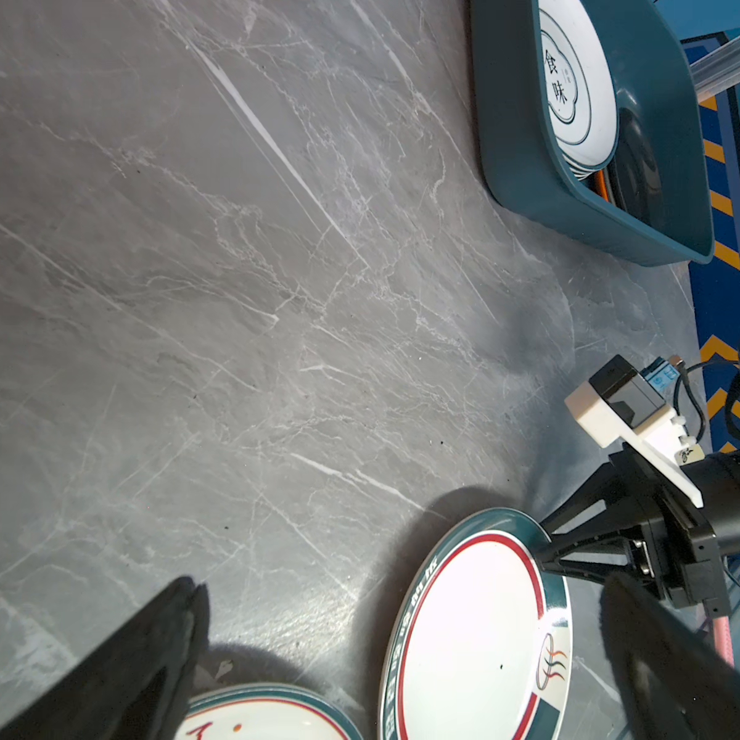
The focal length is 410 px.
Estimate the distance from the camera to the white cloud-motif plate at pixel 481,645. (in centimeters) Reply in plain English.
28.1 centimeters from the camera.
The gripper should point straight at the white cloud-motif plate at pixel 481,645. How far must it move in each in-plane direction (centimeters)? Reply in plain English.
Just 5.5 centimeters to the right and 19.8 centimeters down.
